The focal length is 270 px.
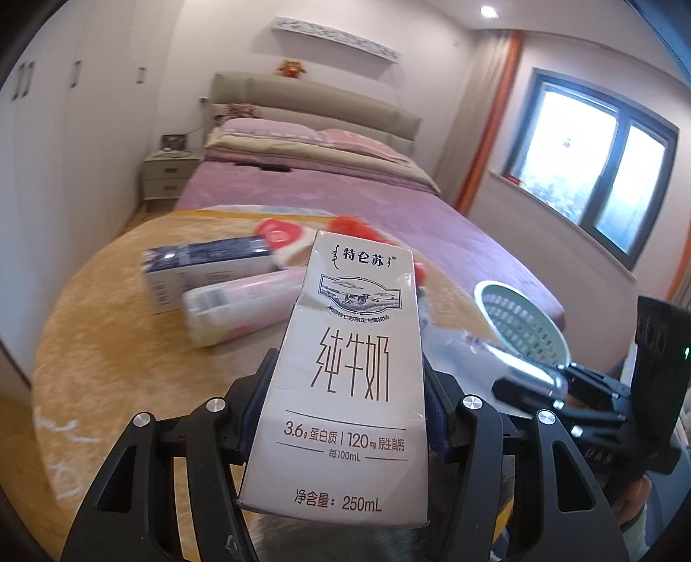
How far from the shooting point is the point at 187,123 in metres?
1.603

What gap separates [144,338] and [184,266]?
0.259 feet

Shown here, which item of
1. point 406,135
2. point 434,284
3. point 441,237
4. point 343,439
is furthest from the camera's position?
point 406,135

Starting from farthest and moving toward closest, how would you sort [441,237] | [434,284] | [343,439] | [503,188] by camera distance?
[503,188], [441,237], [434,284], [343,439]

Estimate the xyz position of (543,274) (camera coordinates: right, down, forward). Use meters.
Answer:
(1.526, -0.091, 1.646)

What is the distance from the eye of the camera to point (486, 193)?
2137 mm

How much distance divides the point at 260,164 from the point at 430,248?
1050 millimetres

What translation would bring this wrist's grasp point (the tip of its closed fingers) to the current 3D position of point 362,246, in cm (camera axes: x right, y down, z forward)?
(0.9, -5.5, 0.4)

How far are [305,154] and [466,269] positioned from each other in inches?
44.96

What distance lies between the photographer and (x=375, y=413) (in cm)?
8.3

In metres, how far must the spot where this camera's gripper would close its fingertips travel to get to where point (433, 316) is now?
0.233

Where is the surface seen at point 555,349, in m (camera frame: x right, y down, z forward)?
(0.462, 0.140, 0.439)

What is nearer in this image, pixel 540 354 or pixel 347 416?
pixel 347 416

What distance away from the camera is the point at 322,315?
0.104 metres

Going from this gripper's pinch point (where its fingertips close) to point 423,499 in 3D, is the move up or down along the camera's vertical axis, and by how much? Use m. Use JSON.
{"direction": "down", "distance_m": 0.031}

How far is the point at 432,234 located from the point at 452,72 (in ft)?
7.511

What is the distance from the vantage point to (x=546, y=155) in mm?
1588

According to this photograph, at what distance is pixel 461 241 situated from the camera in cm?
123.0

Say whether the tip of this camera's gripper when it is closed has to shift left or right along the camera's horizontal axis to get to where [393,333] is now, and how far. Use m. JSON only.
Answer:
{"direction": "right", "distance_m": 0.019}

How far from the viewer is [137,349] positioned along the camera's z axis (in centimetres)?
17.8

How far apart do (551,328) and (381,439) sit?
611mm

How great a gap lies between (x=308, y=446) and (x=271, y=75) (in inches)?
91.81

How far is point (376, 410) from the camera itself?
0.083 metres

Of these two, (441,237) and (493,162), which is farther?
(493,162)

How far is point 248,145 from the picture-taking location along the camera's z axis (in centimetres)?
131.3

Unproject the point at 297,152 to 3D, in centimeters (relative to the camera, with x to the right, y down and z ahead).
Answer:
(-29.4, -81.0, 144.6)

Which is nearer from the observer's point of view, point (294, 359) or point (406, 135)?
point (294, 359)
